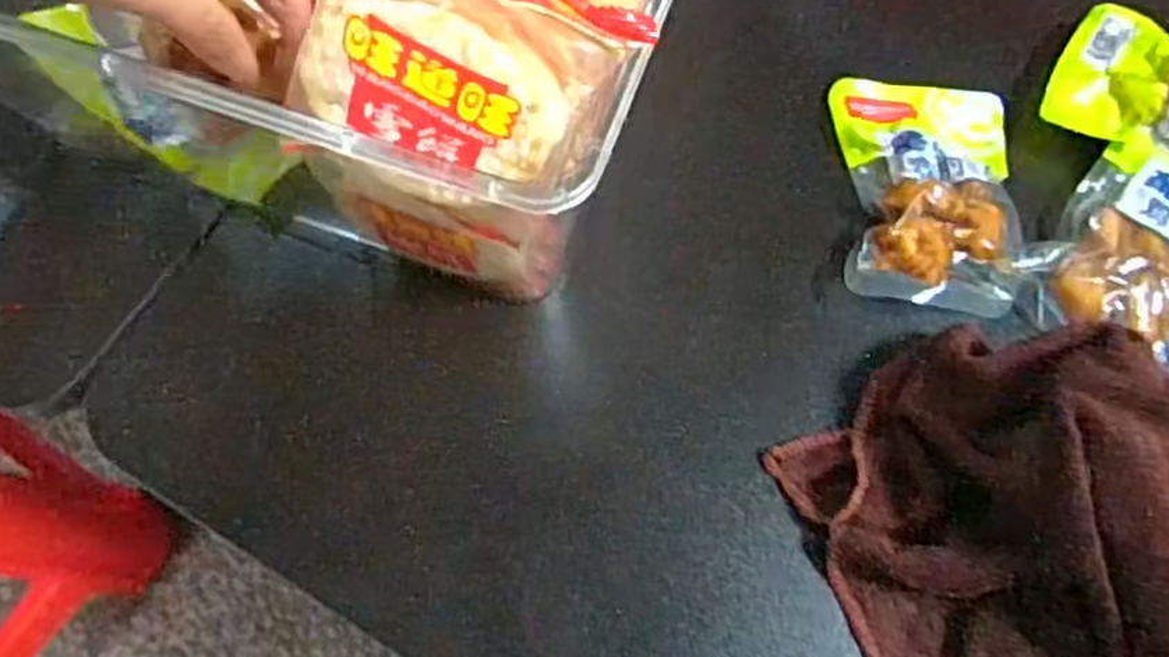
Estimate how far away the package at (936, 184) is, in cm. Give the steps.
Opposite edges: (924, 84), (924, 307)
Actual size ≈ 10.1 cm
Size in the image = 307 − 84 = 223 px
Focal length ≈ 900 px
Depth = focal length × actual size / size in the image = 900 × 10.1 / 223 = 40.8 cm
